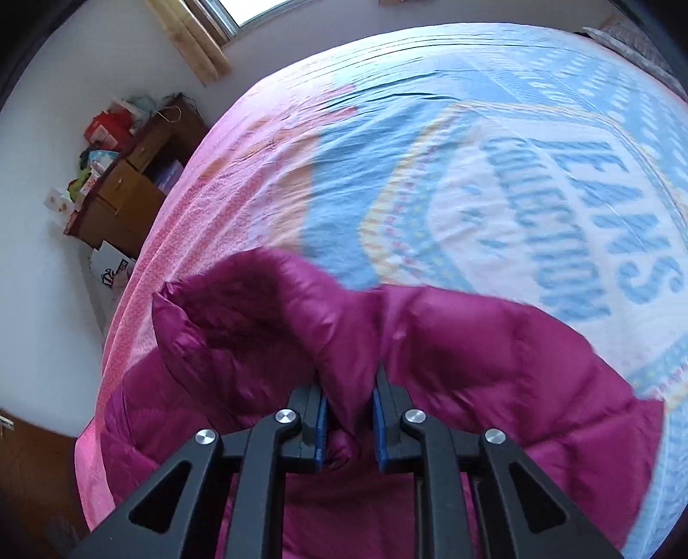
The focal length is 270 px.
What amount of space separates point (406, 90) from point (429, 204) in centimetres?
23.6

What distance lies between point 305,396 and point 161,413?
156 millimetres

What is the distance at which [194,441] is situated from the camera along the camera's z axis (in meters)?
0.062

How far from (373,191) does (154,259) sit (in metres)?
0.312

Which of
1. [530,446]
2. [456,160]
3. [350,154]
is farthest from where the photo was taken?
[350,154]

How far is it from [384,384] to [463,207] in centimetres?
14.1

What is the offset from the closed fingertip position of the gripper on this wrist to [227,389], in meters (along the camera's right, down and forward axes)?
(-0.067, 0.017, 0.006)

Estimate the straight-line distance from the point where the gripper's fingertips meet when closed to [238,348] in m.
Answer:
0.062

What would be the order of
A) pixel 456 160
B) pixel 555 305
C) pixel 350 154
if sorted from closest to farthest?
pixel 555 305
pixel 456 160
pixel 350 154

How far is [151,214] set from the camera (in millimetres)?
1106

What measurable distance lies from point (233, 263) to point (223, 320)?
33mm

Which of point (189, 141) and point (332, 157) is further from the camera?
point (189, 141)

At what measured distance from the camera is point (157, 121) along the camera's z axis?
1064 millimetres

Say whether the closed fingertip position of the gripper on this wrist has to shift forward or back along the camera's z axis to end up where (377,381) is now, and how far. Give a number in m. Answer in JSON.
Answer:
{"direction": "back", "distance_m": 0.032}

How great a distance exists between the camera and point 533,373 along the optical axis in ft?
0.321

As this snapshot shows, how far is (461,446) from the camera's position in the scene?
0.066 metres

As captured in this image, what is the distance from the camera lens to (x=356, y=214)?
0.672ft

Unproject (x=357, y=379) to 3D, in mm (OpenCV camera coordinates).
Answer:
(5, 31, 96)

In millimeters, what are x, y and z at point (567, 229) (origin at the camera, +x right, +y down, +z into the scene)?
(153, -45, 130)

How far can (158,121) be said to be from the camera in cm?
107.6

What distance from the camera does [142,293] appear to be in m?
0.280

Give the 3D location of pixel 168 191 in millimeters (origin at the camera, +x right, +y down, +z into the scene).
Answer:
(-1040, -620, 1237)

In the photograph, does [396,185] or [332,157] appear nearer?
[396,185]

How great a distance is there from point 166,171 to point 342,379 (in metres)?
1.806

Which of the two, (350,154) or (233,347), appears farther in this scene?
(350,154)

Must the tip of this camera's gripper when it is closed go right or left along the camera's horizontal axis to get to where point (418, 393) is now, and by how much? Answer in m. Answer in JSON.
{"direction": "right", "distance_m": 0.034}

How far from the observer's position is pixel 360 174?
225 mm
